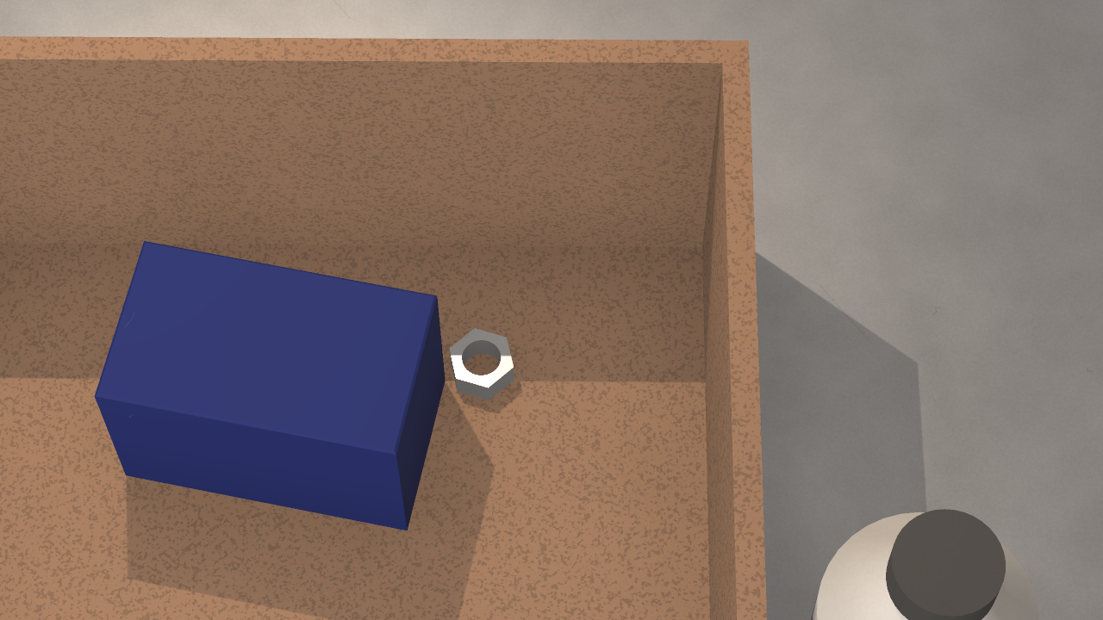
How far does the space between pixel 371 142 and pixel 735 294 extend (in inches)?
5.61

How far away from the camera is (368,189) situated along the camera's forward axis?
0.822 metres

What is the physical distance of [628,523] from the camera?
0.812 metres

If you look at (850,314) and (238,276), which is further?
(850,314)

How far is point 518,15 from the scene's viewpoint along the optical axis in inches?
35.51

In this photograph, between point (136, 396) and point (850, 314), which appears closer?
point (136, 396)

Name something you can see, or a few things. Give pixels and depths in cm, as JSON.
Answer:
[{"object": "nut", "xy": [482, 346], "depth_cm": 83.4}]

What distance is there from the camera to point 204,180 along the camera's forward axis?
818 mm

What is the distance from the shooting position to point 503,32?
2.949ft

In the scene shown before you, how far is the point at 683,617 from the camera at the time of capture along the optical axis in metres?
0.798

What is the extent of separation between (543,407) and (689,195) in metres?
0.084

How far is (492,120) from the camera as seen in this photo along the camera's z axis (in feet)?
2.568

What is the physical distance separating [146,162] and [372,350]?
0.104 metres

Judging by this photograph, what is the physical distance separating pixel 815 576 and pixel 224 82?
243 mm

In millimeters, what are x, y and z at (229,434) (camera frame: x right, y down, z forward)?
(-98, 38, 768)

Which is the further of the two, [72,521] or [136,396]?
[72,521]

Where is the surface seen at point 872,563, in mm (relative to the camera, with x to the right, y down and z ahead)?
(88, 69, 689)

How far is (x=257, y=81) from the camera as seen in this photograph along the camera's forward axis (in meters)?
0.763
